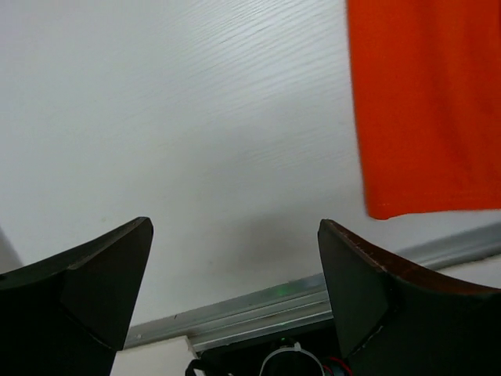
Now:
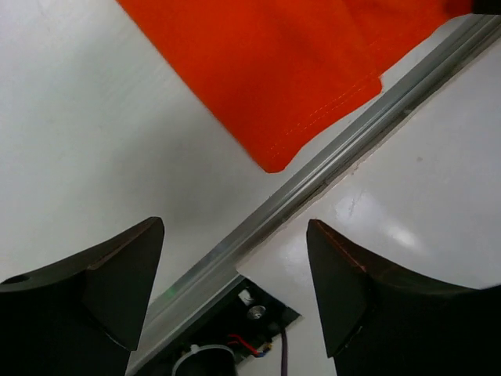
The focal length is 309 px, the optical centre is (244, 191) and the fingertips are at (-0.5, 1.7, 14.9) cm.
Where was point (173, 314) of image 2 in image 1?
[281, 311]
